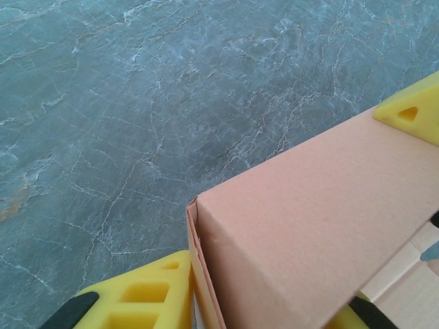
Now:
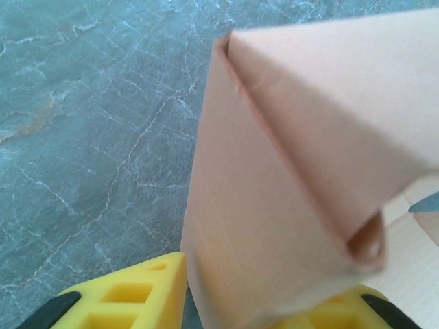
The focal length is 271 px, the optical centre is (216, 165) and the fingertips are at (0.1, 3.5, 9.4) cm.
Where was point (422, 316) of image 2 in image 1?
out of view
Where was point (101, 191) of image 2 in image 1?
[77, 266]
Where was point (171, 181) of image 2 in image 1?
[144, 245]
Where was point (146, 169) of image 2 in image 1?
[119, 237]
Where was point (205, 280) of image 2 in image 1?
out of view
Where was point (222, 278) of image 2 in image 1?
out of view
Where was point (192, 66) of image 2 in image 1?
[158, 125]
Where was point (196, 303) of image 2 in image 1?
out of view
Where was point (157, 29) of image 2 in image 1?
[122, 92]
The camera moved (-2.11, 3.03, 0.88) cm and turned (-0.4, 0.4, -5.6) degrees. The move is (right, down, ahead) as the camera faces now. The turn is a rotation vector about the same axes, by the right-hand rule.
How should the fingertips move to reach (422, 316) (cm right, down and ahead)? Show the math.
Match in image 1: out of view, so can't triangulate
Estimated depth ≈ 14.2 cm
Right of the camera = (x − centre x) × depth / focal length = (422 − 216) × 14.2 / 271 = 10.8 cm
Down from the camera = (y − centre y) × depth / focal length = (316 − 165) × 14.2 / 271 = 7.9 cm
From the fingertips = (right, down, depth) − fingertips = (10.8, 7.9, 14.2) − (0.1, 3.5, 9.4) = (10.7, 4.4, 4.8) cm
Would closing now pinch that exact spot? no
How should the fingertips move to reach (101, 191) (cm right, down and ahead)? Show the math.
Match in image 1: (77, 266)
Lens distortion: small
Corrected for the turn = (77, 266) rotated by (0.4, -0.4, 5.6) degrees = (66, 250)
Shift in y = 250 − 191 = 59 px
Pixels from centre = 250 − 165 = 85 px
Depth = (focal length × move down − pixels from centre × move ahead) / shift = (271 × 3.03 − 85 × 0.88) / 59 = (821.13 − 74.8) / 59 = 746.33 / 59 = 12.6 cm
Right of the camera = (x − centre x) × depth / focal length = (101 − 216) × 12.6 / 271 = -5.3 cm
Down from the camera = (y − centre y) × depth / focal length = (191 − 165) × 12.6 / 271 = 1.2 cm
From the fingertips = (right, down, depth) − fingertips = (-5.3, 1.2, 12.6) − (0.1, 3.5, 9.4) = (-5.4, -2.3, 3.2) cm
Would closing now pinch that exact spot? no
